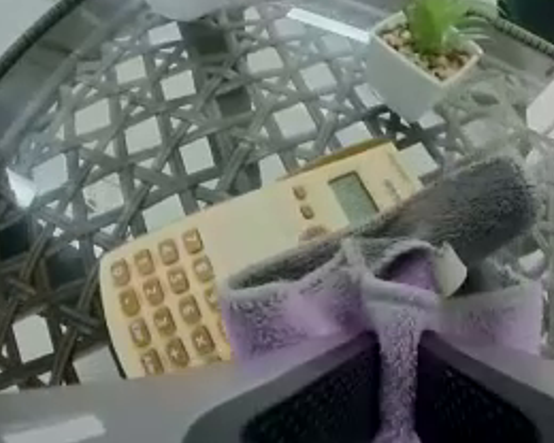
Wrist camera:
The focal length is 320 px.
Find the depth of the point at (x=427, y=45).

13.7 cm

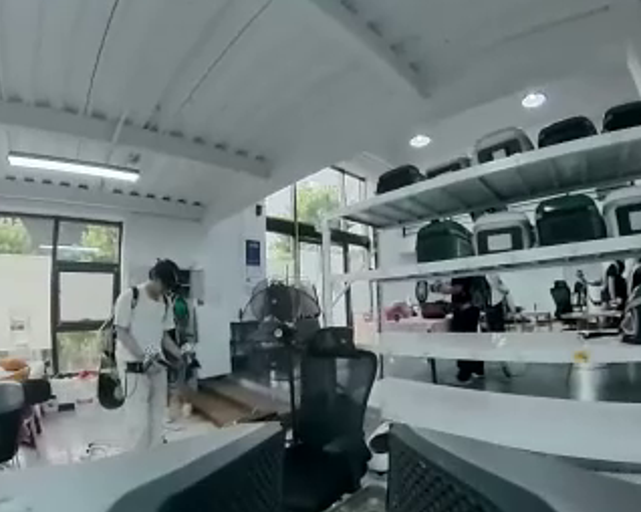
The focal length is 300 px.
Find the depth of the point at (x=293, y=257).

616.2 cm

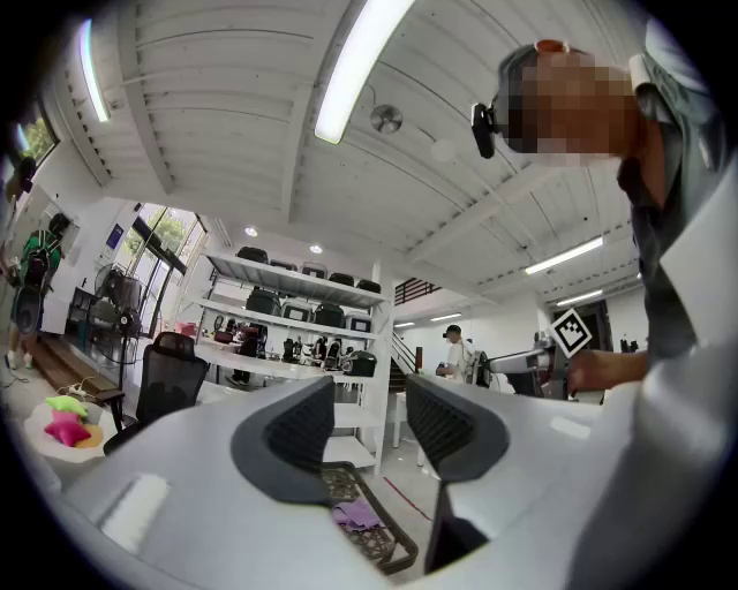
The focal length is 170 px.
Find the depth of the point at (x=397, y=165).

142.8 cm

